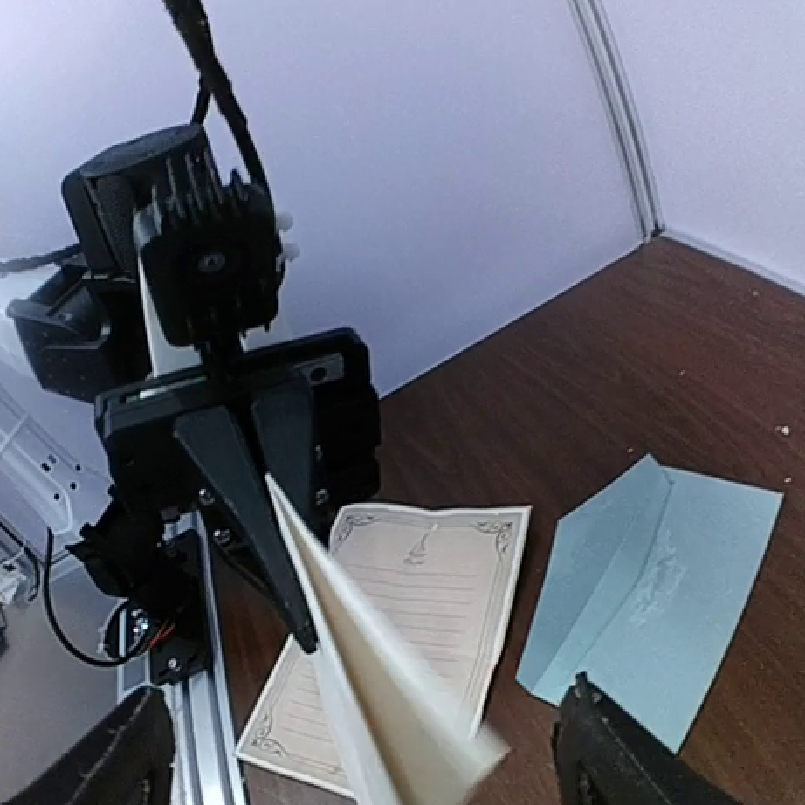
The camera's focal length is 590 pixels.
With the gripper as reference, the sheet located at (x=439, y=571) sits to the right.
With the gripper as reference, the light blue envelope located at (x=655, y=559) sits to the right.
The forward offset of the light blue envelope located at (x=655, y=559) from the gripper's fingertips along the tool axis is 251 millimetres.
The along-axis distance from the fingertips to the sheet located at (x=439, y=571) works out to 317 millimetres.
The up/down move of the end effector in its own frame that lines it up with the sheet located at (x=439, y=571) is 227 millimetres down.
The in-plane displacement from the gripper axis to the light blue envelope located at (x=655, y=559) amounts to 219 millimetres right and 173 millimetres down.
